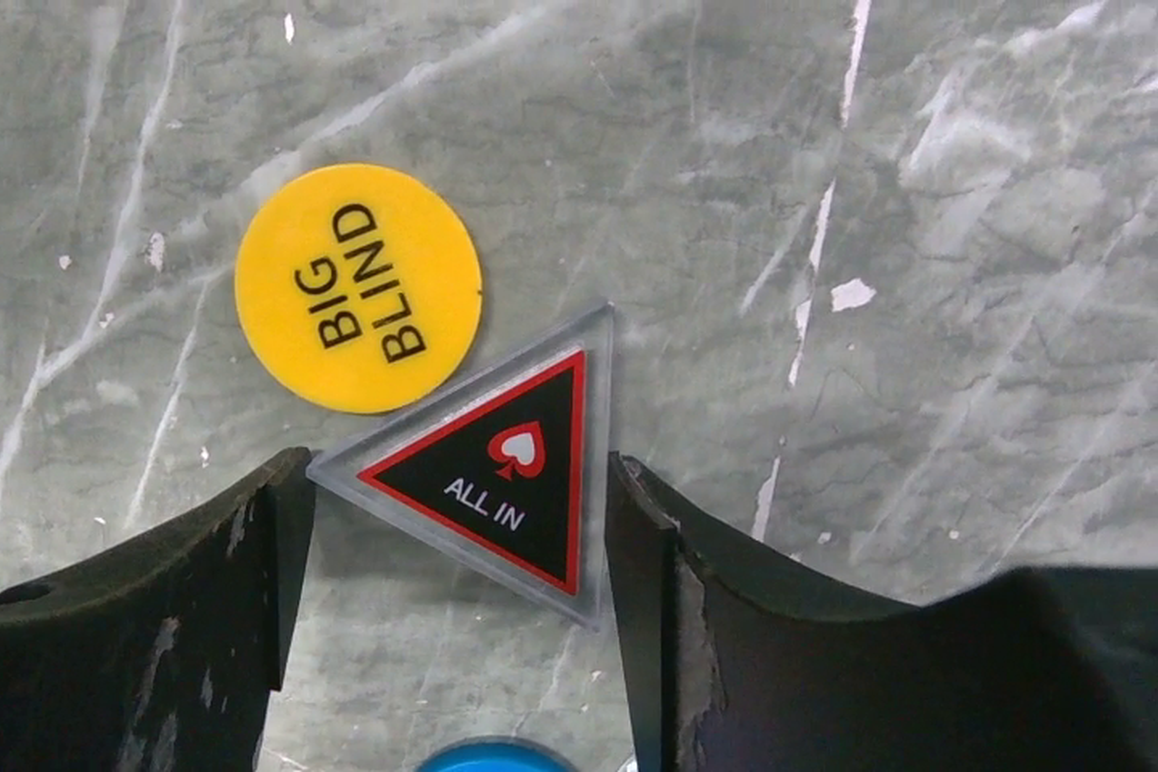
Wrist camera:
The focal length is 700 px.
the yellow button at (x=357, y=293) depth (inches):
5.6
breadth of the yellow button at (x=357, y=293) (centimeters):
5.0
